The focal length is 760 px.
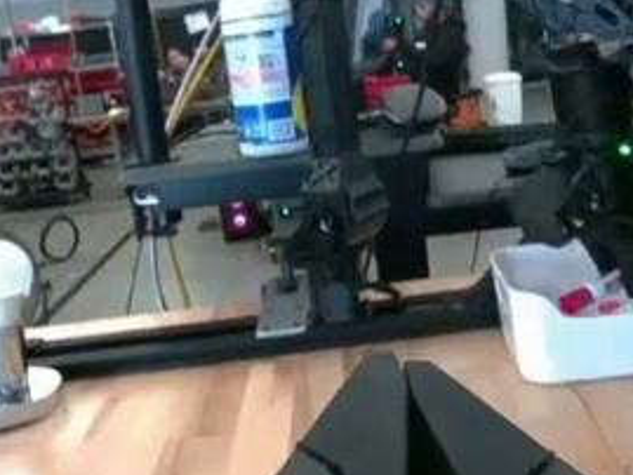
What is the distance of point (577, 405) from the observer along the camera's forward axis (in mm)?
558

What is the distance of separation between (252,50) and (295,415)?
1.813 ft

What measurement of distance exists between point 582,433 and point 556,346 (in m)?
0.08

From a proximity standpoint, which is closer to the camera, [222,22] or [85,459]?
[85,459]

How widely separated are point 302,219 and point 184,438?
23.7 centimetres

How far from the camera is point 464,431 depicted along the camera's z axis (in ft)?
0.26

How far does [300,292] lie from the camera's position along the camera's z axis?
0.81m

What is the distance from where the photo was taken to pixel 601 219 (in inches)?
22.79

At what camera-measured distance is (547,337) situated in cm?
58.2

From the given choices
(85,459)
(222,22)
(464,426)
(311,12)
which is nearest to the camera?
(464,426)

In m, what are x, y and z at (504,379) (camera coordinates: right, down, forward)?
(0.154, 0.116, 0.613)

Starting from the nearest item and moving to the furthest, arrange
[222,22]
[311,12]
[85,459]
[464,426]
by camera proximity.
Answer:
[464,426]
[85,459]
[311,12]
[222,22]

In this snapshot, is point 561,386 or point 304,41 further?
point 304,41

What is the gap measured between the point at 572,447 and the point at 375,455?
47.6 cm

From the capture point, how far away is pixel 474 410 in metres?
0.09

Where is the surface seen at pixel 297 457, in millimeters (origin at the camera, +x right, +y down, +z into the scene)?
(-2, 22, 75)

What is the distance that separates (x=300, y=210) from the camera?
2.416 feet

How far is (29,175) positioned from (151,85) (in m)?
3.79

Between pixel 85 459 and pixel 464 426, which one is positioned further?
pixel 85 459

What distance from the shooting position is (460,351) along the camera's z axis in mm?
676

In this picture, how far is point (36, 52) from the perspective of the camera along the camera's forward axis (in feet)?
14.83

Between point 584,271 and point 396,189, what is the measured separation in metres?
0.37

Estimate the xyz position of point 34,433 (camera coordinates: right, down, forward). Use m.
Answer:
(-0.234, 0.163, 0.633)
